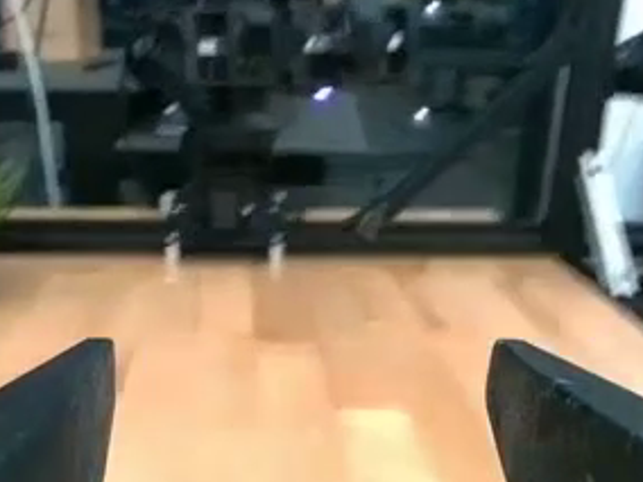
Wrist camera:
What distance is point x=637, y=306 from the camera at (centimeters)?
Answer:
66.8 centimeters
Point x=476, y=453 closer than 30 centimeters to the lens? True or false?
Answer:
false
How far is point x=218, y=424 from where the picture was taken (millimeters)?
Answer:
445 millimeters
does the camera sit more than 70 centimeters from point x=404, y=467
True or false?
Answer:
false
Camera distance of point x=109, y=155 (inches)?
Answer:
40.6 inches
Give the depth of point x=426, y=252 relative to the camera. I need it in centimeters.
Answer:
78.2 centimeters
